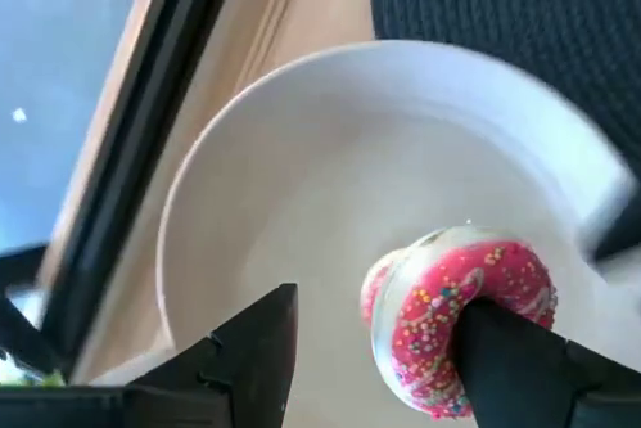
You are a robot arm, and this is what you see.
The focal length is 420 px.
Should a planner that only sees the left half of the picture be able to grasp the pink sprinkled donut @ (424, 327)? no
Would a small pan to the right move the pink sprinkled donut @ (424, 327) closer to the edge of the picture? no
